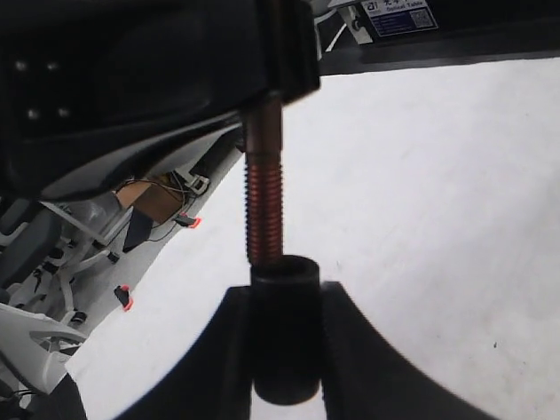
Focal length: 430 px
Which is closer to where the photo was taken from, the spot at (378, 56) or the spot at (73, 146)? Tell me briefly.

The nearer one is the spot at (73, 146).

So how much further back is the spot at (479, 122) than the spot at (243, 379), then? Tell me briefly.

Just about 328mm.

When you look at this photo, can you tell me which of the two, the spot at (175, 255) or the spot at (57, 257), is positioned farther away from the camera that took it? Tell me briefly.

That's the spot at (57, 257).

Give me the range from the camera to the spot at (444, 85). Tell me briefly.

It's roughly 495mm from the lens.

